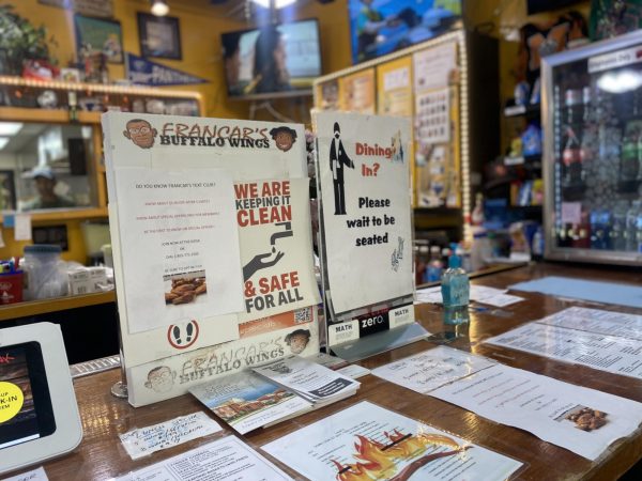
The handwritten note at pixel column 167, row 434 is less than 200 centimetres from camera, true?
Yes.
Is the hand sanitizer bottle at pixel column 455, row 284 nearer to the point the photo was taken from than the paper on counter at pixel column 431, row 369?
No.
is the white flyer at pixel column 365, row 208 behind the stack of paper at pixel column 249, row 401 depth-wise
Yes.
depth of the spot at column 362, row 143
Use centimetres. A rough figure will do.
110 centimetres.
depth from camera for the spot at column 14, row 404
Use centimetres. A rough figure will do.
80 centimetres.
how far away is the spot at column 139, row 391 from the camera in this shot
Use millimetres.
893 millimetres.
